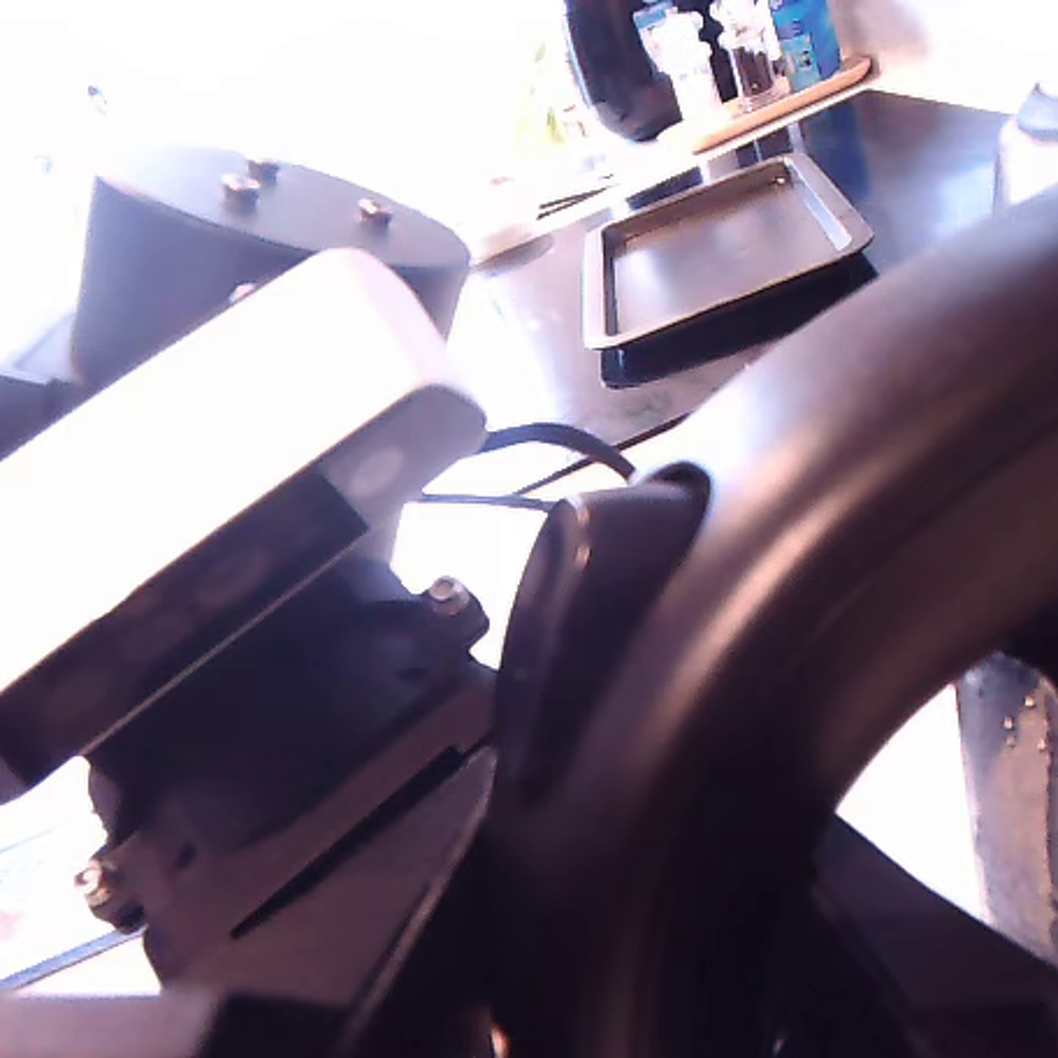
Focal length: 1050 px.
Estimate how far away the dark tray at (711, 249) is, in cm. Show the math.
True span: about 22.3 cm
Edge pixels: (586, 298), (843, 197)
Span in pixels = sqrt((843 - 586)^2 + (298 - 197)^2) = 276 px
Distance = focal length * true span / span in pixels = 1050 * 22.3 / 276 = 84.8 cm
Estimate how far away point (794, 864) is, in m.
0.087
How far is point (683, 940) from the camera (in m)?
0.085
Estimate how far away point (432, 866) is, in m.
0.098
